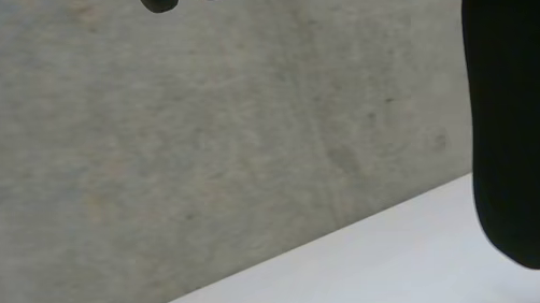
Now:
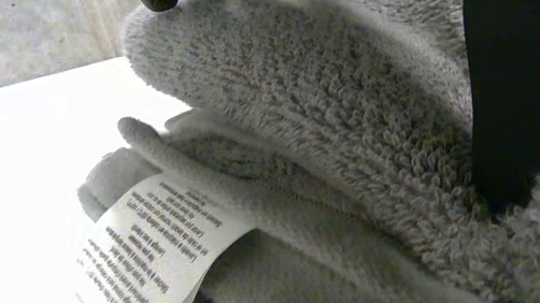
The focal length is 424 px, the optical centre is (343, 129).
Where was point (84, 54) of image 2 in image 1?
[323, 225]
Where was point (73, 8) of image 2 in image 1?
[318, 189]
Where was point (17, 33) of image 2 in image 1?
[281, 214]
